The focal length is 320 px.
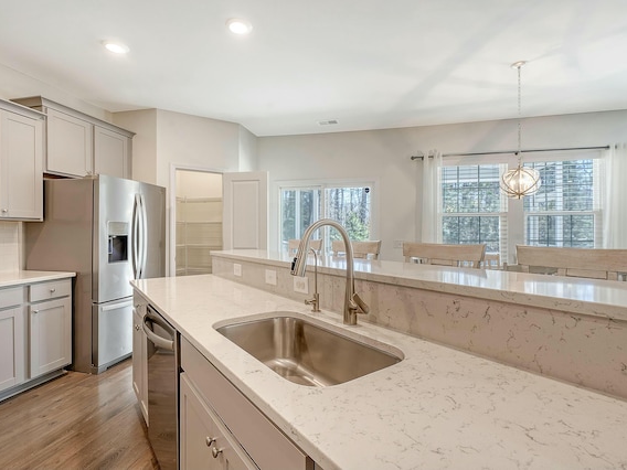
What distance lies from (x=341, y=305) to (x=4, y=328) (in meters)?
2.57

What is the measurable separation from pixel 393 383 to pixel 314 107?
3.73 metres

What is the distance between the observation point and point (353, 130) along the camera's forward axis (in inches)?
190

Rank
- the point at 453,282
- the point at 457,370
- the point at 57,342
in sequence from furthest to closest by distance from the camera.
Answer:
1. the point at 57,342
2. the point at 453,282
3. the point at 457,370

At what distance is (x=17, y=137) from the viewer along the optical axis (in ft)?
8.57

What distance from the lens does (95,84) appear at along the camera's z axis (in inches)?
126

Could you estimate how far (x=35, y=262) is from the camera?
9.55ft

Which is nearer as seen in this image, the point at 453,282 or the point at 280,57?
the point at 453,282

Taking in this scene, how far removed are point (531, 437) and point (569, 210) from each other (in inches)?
186

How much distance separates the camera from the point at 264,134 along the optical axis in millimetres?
5005

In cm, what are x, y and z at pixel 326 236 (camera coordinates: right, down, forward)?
(21, 3, 505)

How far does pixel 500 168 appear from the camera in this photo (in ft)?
14.3

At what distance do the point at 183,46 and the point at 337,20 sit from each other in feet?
4.17

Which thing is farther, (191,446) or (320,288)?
(320,288)

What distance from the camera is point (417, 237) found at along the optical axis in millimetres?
4600

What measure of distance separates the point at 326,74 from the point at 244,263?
2114mm

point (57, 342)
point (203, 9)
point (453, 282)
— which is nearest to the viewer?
point (453, 282)

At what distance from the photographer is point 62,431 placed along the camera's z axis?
1.97 m

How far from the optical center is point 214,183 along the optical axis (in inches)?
215

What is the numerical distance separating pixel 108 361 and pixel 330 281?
2632 mm

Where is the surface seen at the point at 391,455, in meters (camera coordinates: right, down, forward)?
(0.12, 0.34, 0.49)

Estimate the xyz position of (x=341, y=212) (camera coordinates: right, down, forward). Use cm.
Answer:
(45, -36, 502)
